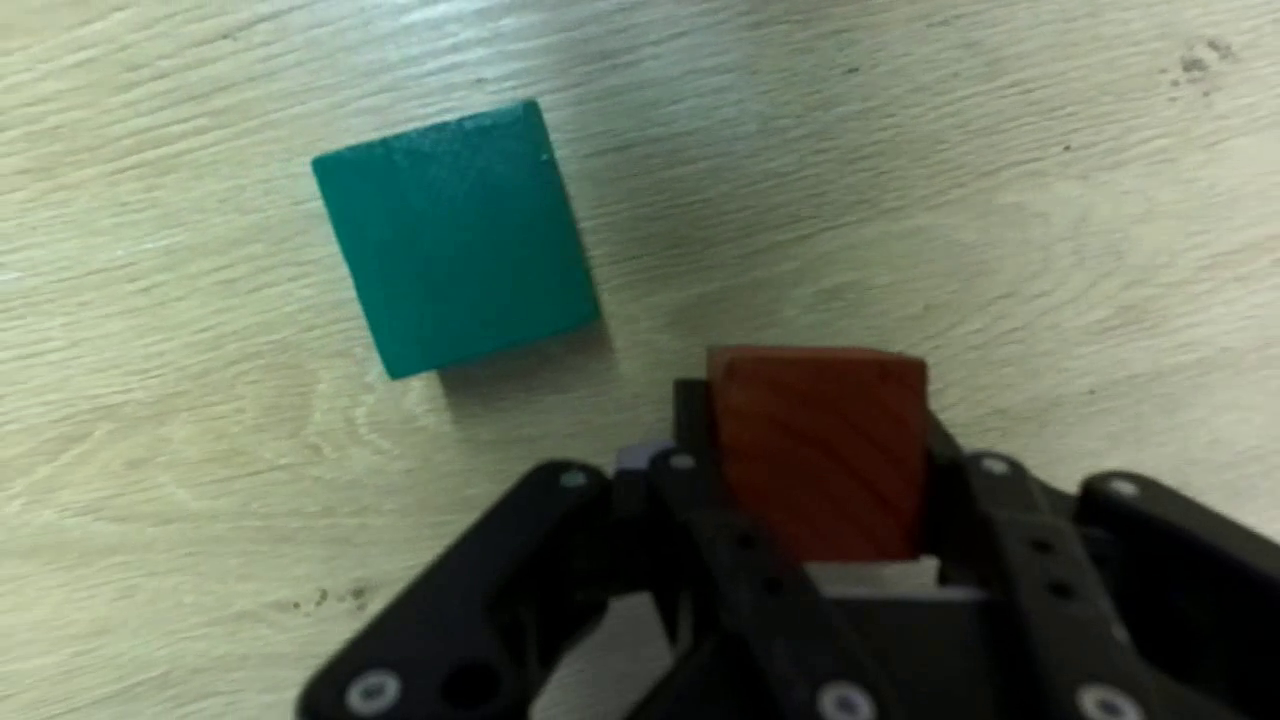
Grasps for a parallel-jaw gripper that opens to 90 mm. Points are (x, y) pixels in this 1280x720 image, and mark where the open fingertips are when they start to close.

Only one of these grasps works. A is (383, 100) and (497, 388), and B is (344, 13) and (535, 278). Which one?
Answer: A

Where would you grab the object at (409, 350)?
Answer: [[334, 280], [608, 203]]

